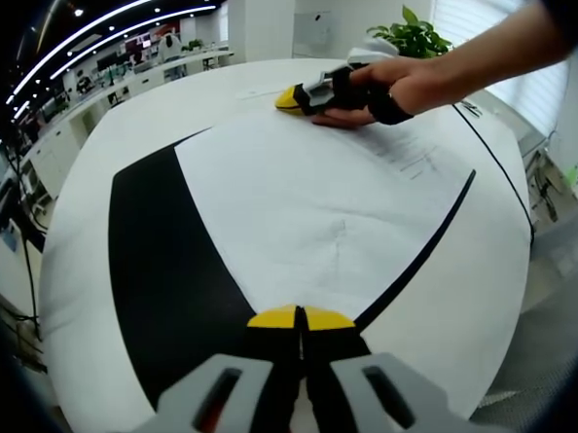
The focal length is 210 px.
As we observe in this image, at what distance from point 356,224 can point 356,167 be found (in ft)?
0.252

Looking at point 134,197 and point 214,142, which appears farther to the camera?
point 214,142

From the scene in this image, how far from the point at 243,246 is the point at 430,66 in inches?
9.52

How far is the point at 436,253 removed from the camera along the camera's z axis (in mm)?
147

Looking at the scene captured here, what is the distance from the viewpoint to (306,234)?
159 mm

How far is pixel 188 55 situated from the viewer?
9.932ft

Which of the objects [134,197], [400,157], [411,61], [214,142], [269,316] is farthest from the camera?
[214,142]

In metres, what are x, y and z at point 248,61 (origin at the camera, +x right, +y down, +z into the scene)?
(-0.559, -2.004, 2.082)

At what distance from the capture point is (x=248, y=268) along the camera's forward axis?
0.465 feet

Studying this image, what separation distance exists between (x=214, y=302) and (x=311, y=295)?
0.067 metres

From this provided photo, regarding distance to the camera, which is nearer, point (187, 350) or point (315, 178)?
point (187, 350)

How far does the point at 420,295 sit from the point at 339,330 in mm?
92

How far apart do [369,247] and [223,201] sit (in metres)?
0.132

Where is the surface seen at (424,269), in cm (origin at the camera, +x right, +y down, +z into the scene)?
(11.1, 4.4, 13.9)

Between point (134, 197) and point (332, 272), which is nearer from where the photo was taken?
point (332, 272)

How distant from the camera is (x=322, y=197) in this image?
0.183m

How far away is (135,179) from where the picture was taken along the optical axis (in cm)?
21.2

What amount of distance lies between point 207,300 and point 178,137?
10.38 inches

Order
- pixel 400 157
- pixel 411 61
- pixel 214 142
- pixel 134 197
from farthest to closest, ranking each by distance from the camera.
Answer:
pixel 214 142, pixel 400 157, pixel 134 197, pixel 411 61

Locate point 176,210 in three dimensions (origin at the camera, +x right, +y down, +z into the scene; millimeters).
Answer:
(-109, -5, 178)

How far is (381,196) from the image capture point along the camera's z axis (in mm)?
182

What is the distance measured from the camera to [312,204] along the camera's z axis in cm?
17.7

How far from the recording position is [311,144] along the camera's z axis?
9.39 inches
